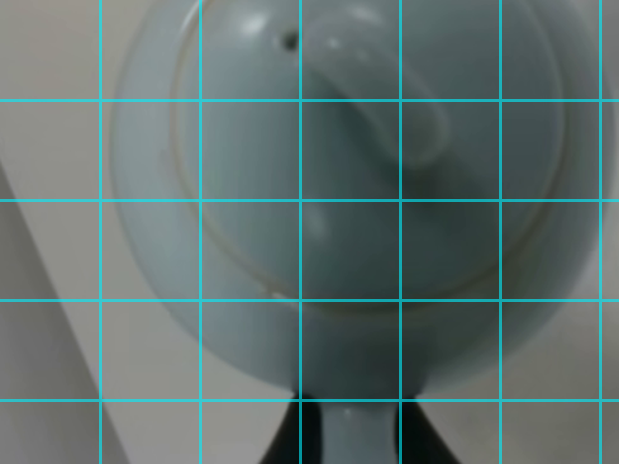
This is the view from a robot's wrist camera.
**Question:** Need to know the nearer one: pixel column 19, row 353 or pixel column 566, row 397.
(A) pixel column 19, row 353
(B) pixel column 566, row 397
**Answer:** B

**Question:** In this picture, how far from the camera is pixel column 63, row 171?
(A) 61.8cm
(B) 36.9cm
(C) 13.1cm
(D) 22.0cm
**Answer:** B

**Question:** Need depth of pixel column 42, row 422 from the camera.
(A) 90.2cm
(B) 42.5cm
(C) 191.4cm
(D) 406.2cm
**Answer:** B

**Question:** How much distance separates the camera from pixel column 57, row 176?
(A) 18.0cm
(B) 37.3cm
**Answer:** B

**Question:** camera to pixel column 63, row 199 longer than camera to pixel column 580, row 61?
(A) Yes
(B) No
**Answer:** A

